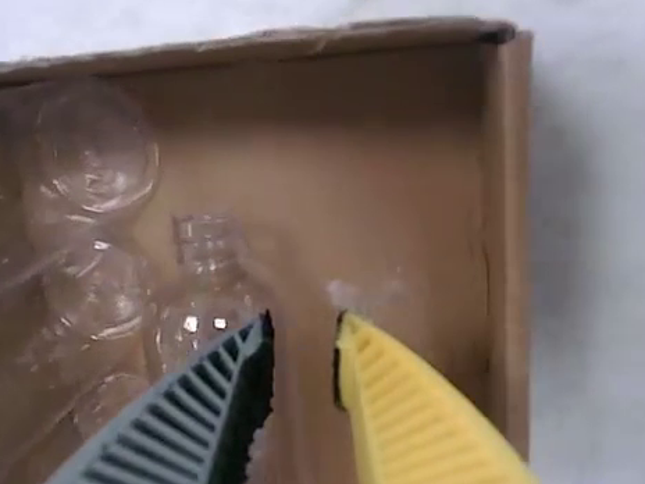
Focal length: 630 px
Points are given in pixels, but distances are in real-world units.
(1) So how far is point (x=6, y=110) from point (x=378, y=98)?
Solution: 109 mm or so.
(2) Find the depth of point (x=378, y=98).
Solution: The camera is 172 mm from point (x=378, y=98).
(3) Let me know how far beyond point (x=626, y=217) point (x=306, y=420) sits along the viewing direction.
Solution: Point (x=306, y=420) is farther by 33 mm.
(4) If you measured straight from point (x=626, y=217) to point (x=195, y=345) with a ruler, what would you get?
Solution: I get 133 mm.
(5) Would you say point (x=267, y=296) lies more than 90 mm from where the camera is?
Solution: yes
(6) Roughly how far is point (x=267, y=296) from point (x=306, y=100) in the actual scene?
Solution: Straight line: 61 mm.
(7) How far into the scene is point (x=6, y=110), counting from the camera?
Solution: I'd say 185 mm.
